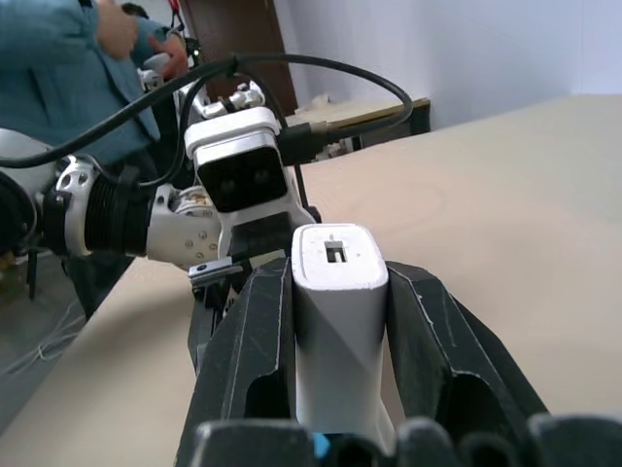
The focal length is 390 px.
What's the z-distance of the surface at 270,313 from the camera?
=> 69 millimeters or so.
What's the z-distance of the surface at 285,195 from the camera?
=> 203 millimeters or so.
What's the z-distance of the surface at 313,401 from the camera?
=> 100 millimeters or so.
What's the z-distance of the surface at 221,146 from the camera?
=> 181 millimeters or so.
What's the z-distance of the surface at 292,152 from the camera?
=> 201 millimeters or so.
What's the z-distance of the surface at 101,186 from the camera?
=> 266 millimeters or so.
